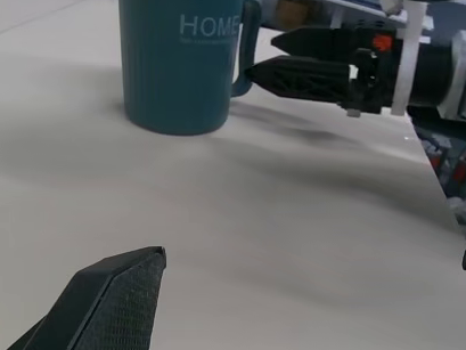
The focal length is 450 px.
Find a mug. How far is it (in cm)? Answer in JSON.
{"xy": [180, 47], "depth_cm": 26.8}
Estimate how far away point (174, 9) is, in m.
0.25
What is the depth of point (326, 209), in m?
0.27
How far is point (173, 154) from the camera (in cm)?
28.8
